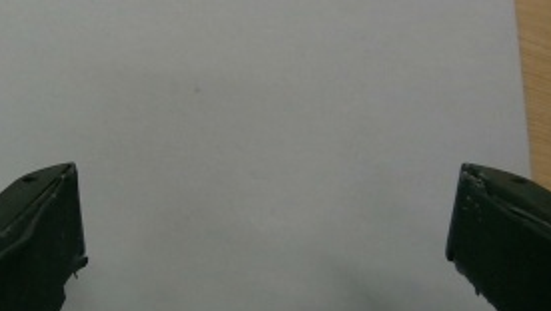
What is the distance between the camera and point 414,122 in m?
0.157

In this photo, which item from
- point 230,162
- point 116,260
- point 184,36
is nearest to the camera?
point 116,260

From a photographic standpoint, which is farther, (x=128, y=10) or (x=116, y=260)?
(x=128, y=10)

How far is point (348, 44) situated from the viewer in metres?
0.173

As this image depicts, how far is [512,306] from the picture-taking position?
8.0cm

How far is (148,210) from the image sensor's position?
12.3cm

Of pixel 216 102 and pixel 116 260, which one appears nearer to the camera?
pixel 116 260

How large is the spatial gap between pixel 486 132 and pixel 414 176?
35 mm

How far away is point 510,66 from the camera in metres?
0.179

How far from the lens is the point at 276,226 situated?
127 mm

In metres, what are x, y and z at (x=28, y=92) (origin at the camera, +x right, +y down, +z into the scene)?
(-0.082, -0.021, 0.137)

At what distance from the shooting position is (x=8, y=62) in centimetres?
14.2

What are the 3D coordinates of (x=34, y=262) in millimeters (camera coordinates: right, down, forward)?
(-40, 18, 67)

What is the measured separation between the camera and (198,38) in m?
0.163

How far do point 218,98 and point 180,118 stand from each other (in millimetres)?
16

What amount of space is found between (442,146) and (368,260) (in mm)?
51

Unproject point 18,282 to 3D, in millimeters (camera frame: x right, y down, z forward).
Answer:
(-39, 19, 62)

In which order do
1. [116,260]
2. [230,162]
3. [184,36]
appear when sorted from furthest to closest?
1. [184,36]
2. [230,162]
3. [116,260]

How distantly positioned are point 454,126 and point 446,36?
0.149ft

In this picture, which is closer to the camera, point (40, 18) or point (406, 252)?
point (406, 252)

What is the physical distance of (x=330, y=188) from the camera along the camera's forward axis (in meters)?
0.137

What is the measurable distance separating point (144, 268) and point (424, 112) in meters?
0.109

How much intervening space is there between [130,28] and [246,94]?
0.053 m
